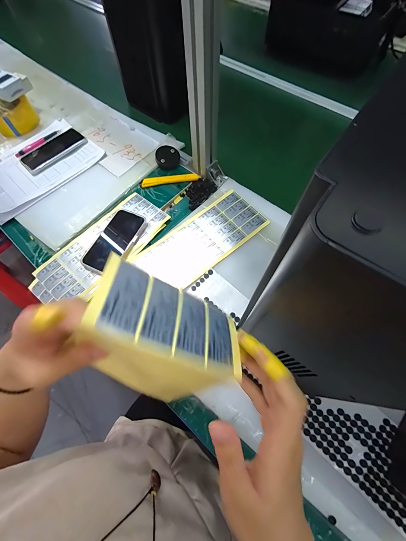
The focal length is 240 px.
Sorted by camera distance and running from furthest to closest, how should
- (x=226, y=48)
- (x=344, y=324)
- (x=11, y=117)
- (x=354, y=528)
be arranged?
(x=226, y=48) > (x=11, y=117) > (x=354, y=528) > (x=344, y=324)

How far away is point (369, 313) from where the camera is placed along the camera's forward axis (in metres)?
0.252

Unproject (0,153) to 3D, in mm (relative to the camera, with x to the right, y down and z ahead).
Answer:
(-536, -311, 643)

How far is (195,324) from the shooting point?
182 millimetres

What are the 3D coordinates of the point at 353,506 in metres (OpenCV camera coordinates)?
(0.203, 0.318, 0.327)

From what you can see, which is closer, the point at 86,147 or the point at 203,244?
the point at 203,244

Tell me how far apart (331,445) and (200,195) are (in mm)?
511

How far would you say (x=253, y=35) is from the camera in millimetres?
1215

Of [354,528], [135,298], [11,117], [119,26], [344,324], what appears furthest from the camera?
[11,117]

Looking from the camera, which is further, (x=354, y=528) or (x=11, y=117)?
(x=11, y=117)

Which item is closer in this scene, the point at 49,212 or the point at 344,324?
the point at 344,324

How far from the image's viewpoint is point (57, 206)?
23.18 inches

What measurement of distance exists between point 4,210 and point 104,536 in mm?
608

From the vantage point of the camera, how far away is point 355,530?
0.318 meters

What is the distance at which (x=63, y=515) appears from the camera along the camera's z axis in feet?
0.638

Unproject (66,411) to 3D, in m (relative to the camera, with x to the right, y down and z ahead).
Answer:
(-0.578, 0.598, 1.032)

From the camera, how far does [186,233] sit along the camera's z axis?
0.513m

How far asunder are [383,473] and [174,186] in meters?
0.625

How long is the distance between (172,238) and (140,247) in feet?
0.231

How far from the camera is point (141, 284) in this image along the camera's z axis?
170 millimetres

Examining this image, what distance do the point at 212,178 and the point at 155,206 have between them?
0.148 m

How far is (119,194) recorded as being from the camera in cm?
56.4

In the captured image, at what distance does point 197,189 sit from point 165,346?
0.468 m
